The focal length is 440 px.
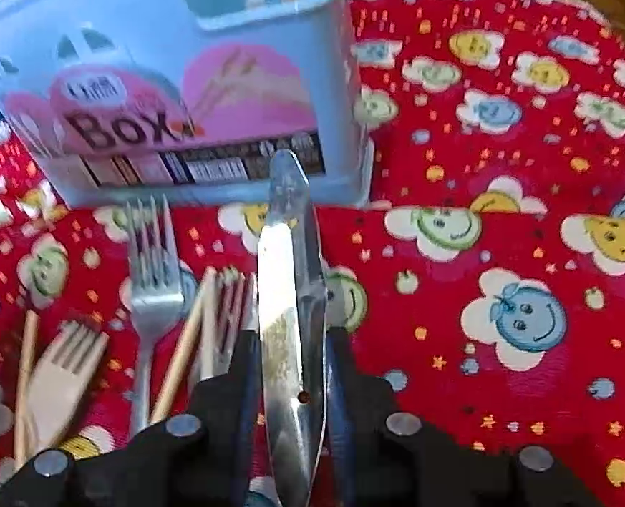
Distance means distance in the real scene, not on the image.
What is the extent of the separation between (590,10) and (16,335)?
47.8cm

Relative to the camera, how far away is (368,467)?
0.072m

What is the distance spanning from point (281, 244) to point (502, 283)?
8.6cm

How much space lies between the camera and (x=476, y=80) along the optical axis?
0.820 ft

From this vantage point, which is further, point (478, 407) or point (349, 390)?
point (478, 407)

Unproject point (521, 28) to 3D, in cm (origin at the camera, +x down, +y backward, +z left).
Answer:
(-16.4, -26.9, -15.8)

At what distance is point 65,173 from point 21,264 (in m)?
0.057

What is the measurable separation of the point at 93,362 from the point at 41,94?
12.1 cm

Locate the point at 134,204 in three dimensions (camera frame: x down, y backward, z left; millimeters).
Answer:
(-24, -210, 91)

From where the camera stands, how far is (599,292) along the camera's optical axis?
14.1cm

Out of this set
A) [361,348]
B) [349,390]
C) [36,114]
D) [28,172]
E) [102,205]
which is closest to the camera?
[349,390]

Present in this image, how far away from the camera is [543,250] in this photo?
0.157 meters

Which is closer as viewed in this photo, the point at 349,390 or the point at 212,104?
the point at 349,390

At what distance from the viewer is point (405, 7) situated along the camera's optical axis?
0.994 feet

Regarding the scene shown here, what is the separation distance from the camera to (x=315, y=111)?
16.1 cm

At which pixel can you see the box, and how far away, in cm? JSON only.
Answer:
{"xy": [173, 71], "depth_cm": 14.7}

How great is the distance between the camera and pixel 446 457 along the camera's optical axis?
0.226 ft

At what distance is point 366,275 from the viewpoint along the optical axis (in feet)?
0.543
